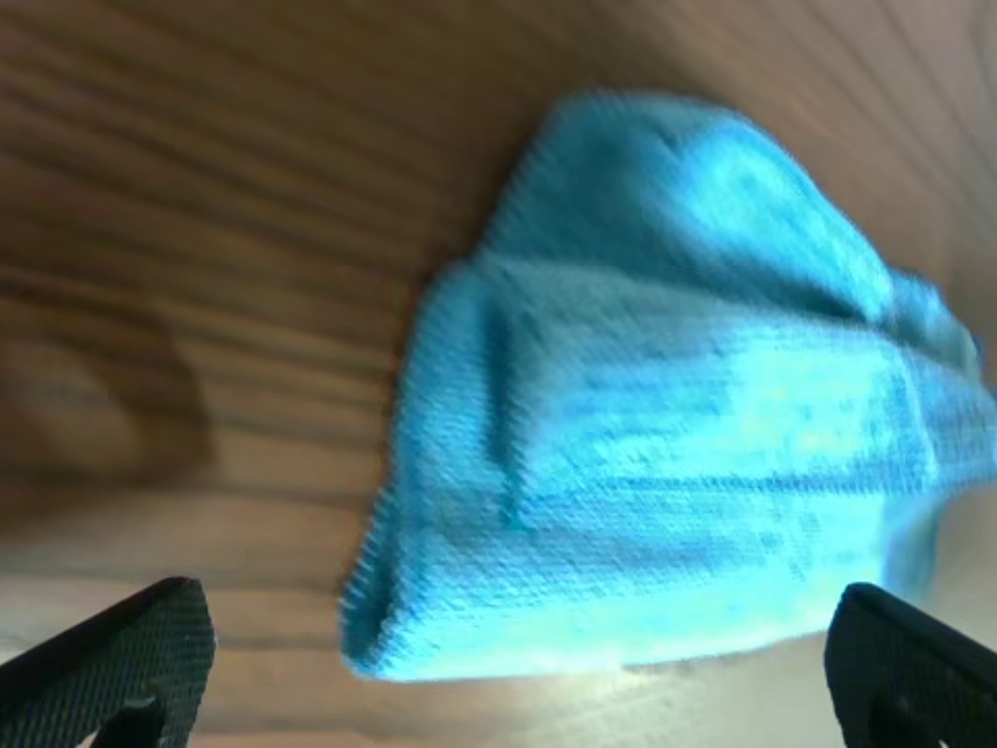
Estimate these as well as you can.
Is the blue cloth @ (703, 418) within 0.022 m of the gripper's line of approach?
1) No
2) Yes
1)
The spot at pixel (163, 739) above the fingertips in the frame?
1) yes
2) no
2)
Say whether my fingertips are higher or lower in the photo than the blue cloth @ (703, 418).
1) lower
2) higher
1)
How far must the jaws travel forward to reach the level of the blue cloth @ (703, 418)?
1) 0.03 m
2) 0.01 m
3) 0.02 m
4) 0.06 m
4)
